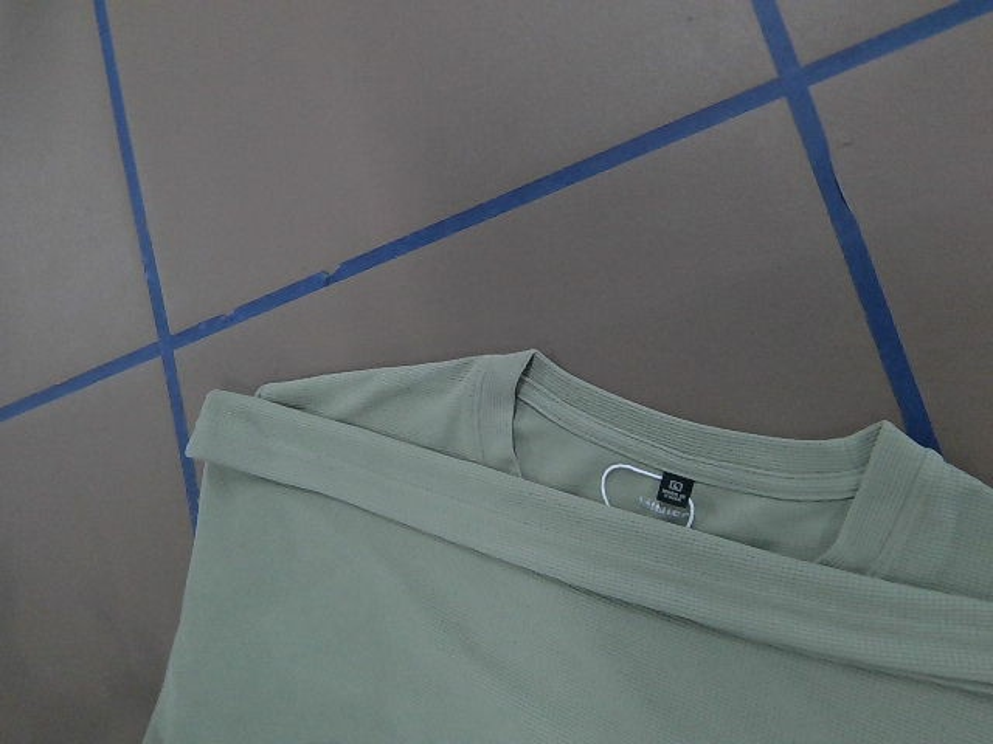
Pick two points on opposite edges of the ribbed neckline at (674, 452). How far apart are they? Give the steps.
Actual size ≈ 20.3 cm
Edge pixels: (479, 410), (914, 505)
Apparent size = √((914 - 479)² + (505 - 410)²) = 445 px
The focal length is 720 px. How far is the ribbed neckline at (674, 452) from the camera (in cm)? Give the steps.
Depth = focal length × actual size / apparent size = 720 × 20.3 / 445 = 32.8 cm
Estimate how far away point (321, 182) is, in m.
0.424
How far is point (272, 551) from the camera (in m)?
0.413
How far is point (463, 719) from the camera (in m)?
0.362
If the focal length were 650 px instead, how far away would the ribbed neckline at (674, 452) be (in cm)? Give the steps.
Depth = focal length × actual size / apparent size = 650 × 20.3 / 445 = 29.7 cm
